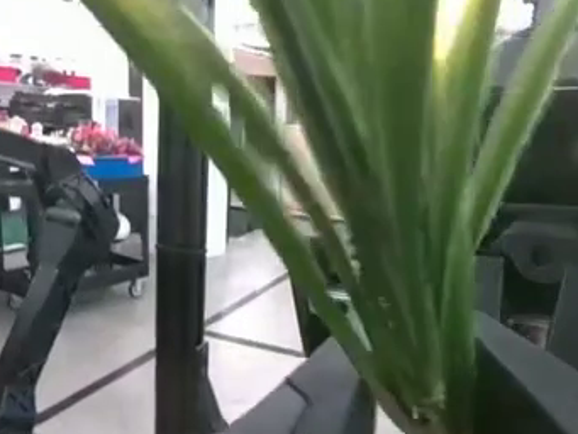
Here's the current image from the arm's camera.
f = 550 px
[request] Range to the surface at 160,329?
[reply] 516 millimetres
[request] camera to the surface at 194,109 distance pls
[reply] 71 millimetres
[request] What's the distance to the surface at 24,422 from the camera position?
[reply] 648 millimetres
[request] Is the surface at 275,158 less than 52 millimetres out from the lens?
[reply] no
